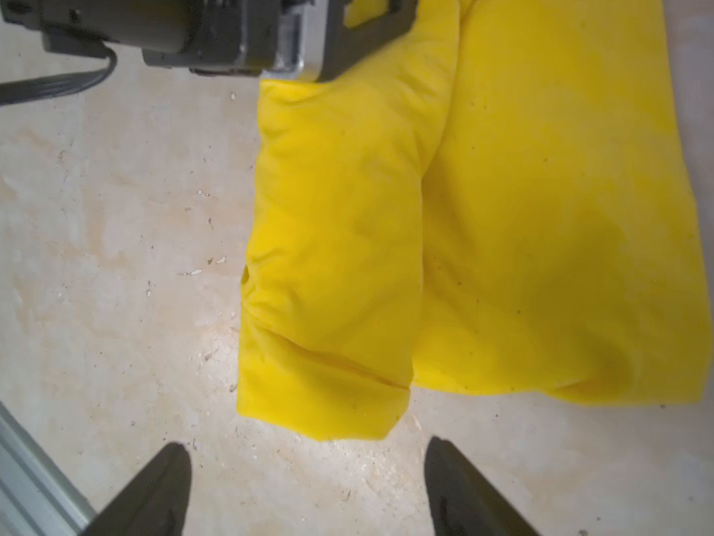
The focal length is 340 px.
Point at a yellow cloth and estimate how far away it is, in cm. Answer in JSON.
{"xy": [334, 227], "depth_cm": 13.6}
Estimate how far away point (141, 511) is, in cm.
6.7
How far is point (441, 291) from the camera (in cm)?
17.8
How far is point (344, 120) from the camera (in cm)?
13.7
